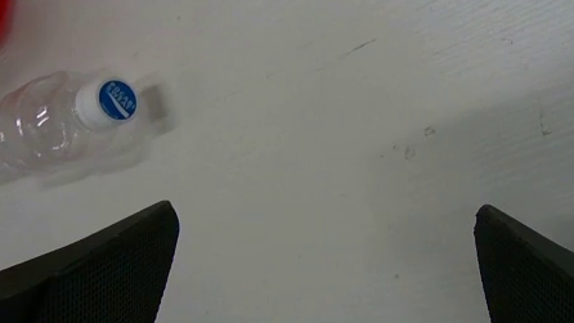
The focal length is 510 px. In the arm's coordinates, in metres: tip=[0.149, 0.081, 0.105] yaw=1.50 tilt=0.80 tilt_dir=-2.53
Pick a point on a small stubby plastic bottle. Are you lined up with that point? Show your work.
Small stubby plastic bottle: at (61, 119)
Spot straight below the gripper: (451, 143)
Error right in the image ≈ -0.245 m
Error up in the image ≈ -0.012 m, ignoring height (the point only appears above the landing spot because of the viewpoint)
Image right, in the arm's axes = (cos(yaw), sin(yaw)) = (cos(1.50), sin(1.50)) = (0.071, 0.997)
Image up, in the arm's axes = (-sin(yaw), cos(yaw)) = (-0.997, 0.071)
Move = error right × image right + error up × image up = -0.245 × (0.071, 0.997) + (-0.012) × (-0.997, 0.071) = (-0.005, -0.245) m
Goal = tip + move = (0.149, 0.081) + (-0.005, -0.245) = (0.144, -0.164) m
Distance to move = √((-0.005)² + (-0.245)²) = 0.245 m
Lined up (within 0.02 m)? 0.245 ≥ 0.02, so no
